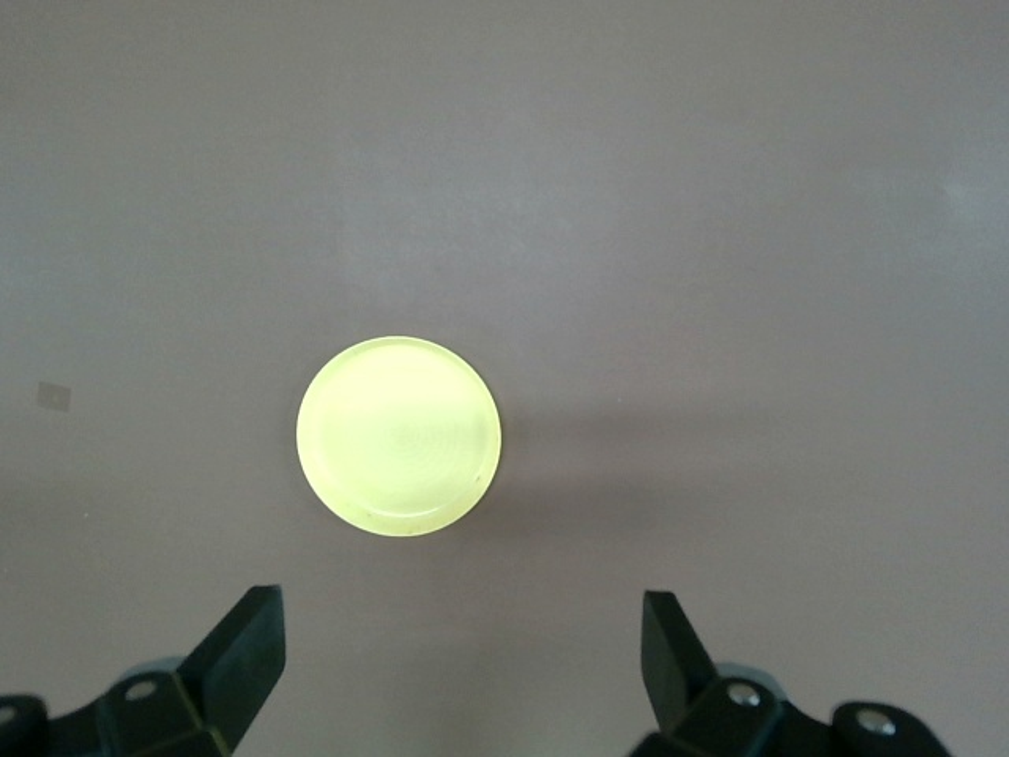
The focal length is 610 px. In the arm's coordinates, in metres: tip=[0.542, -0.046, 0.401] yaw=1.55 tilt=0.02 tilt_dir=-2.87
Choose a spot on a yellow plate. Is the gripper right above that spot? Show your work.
Yellow plate: at (398, 417)
Where the gripper would land: (495, 403)
Gap right in the image ≈ -0.090 m
Gap up in the image ≈ -0.012 m
Image right, in the arm's axes = (cos(yaw), sin(yaw)) = (cos(1.55), sin(1.55)) = (0.021, 1.000)
Image up, in the arm's axes = (-sin(yaw), cos(yaw)) = (-1.000, 0.021)
Move = gap right × image right + gap up × image up = -0.090 × (0.021, 1.000) + (-0.012) × (-1.000, 0.021) = (0.010, -0.090) m
New position = tip + move = (0.542, -0.046) + (0.010, -0.090) = (0.552, -0.136) m
Length of the move = √(0.010² + (-0.090)²) = 0.091 m
Lined up (within 0.02 m)? 0.091 ≥ 0.02, so no
